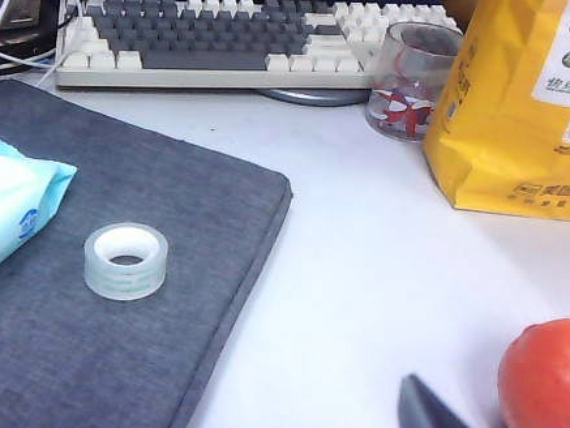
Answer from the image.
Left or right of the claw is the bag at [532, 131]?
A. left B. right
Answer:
B
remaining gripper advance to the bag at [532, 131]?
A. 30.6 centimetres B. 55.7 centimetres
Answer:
A
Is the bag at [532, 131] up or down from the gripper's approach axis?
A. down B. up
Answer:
A
